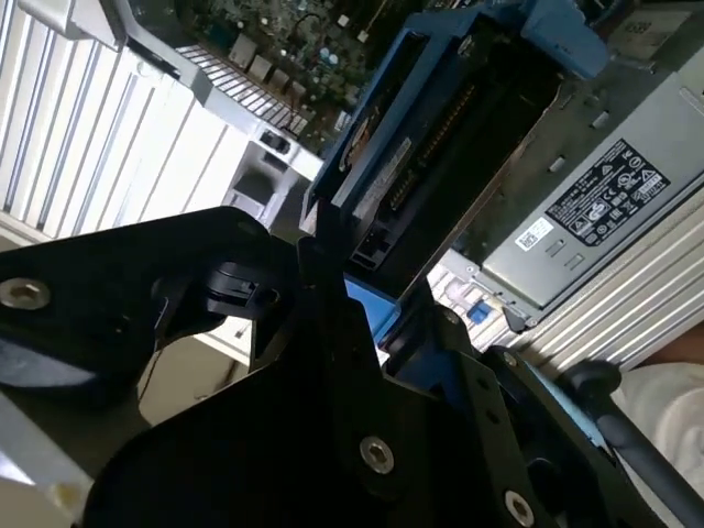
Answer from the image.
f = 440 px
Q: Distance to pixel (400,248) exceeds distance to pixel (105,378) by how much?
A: Approx. 2.6 inches.
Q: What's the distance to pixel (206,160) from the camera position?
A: Approx. 18.7 inches.
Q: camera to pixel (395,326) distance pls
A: Approx. 5.3 inches.
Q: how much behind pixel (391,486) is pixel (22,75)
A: Approx. 15.1 inches.
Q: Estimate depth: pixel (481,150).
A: Approx. 4.6 inches.
